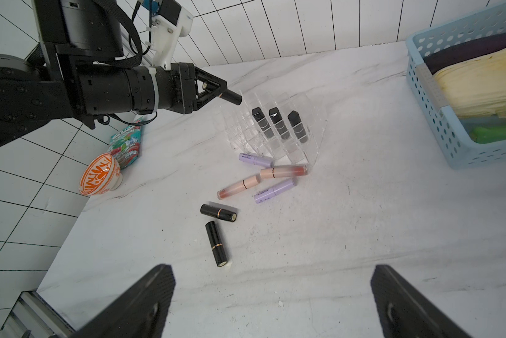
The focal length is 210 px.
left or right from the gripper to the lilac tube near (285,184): right
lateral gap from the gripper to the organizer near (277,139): right: 0.9 cm
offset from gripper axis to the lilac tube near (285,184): right: 2.3 cm / down: 12.9 cm
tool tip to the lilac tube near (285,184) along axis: 26.4 cm
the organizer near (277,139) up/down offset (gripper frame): down: 8.0 cm
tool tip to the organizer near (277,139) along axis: 35.2 cm
